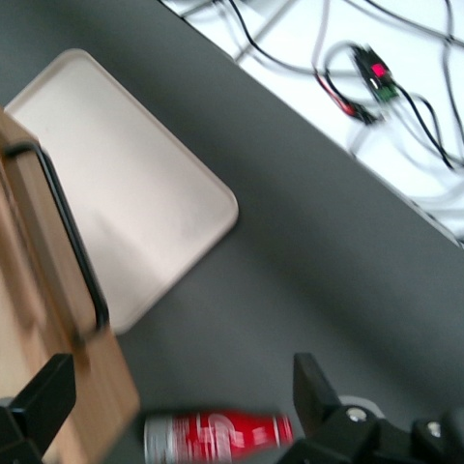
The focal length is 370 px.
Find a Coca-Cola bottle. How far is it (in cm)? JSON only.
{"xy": [213, 435], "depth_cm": 46.5}
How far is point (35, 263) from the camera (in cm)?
24.3
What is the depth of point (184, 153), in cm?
56.4
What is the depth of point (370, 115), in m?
0.554
